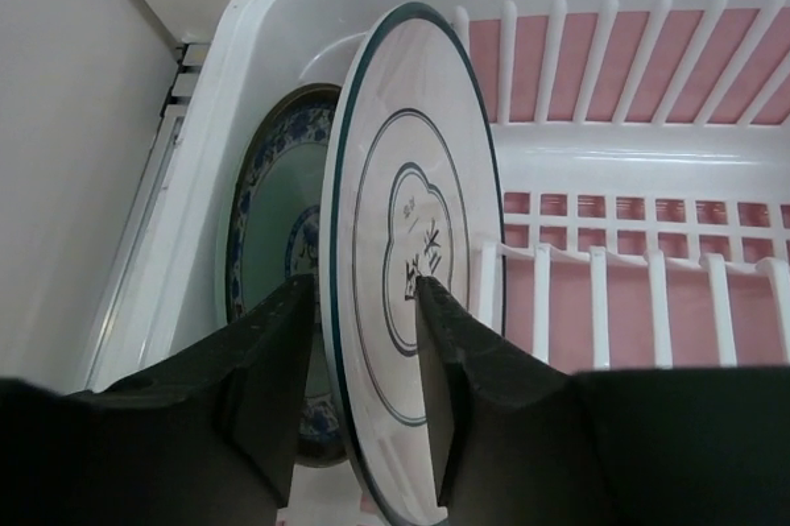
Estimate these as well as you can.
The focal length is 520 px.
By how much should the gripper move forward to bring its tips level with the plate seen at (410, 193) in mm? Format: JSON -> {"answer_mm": 39}
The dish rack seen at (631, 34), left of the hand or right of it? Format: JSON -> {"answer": "right"}
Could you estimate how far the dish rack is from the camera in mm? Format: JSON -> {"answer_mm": 217}
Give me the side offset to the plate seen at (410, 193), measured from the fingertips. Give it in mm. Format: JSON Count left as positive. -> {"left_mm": -16}
